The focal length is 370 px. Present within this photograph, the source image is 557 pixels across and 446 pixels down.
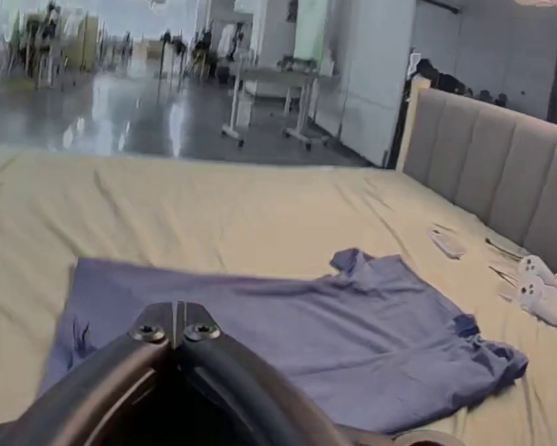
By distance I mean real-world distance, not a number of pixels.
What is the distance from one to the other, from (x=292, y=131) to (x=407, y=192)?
9.254ft

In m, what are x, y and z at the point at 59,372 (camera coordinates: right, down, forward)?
(-0.238, 0.189, 0.364)

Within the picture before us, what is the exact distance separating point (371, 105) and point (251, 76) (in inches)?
45.87

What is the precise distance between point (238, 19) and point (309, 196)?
7.432 meters

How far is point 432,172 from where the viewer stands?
132.0 centimetres

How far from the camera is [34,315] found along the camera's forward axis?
16.69 inches

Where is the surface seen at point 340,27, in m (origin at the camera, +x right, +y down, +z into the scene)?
(0.828, -2.184, 3.883)

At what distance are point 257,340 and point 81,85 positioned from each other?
6.111 metres

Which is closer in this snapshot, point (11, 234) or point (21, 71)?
point (11, 234)

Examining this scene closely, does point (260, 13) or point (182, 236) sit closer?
point (182, 236)

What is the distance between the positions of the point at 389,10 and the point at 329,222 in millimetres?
2847

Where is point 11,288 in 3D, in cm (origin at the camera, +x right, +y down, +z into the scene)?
(-38.2, 11.7, 44.9)

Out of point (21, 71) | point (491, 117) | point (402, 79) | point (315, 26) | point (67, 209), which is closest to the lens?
point (67, 209)

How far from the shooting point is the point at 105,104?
405.3 centimetres

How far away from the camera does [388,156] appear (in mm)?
3131

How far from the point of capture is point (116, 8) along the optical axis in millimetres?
6172

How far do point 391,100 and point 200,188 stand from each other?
2.548 meters

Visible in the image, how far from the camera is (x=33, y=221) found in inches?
24.45

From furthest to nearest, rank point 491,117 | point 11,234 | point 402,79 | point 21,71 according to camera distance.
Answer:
point 21,71, point 402,79, point 491,117, point 11,234

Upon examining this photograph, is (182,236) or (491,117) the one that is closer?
(182,236)

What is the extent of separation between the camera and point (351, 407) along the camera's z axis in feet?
1.459

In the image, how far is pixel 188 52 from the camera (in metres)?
6.968

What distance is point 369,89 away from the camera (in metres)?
3.374
